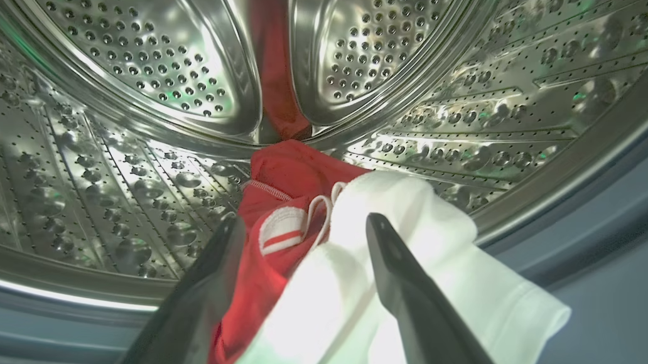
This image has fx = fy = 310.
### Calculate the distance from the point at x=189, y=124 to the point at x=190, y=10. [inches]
5.2 in.

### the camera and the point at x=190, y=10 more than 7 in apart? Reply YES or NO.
YES.

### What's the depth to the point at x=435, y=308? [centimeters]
6.9 cm.

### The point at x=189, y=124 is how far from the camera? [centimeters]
38.7 cm.

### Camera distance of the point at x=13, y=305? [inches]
4.6 in.

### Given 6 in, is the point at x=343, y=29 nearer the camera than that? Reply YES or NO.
NO.

